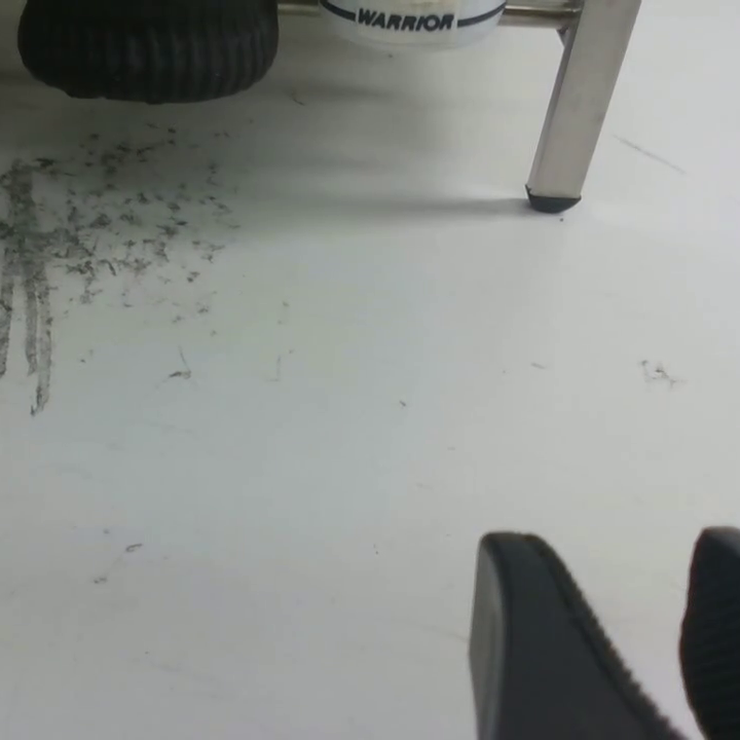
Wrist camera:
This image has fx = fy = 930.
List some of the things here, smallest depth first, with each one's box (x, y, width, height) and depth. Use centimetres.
black shoe: [17, 0, 262, 104], 28.7 cm
metal shoe rack: [281, 0, 360, 213], 34.1 cm

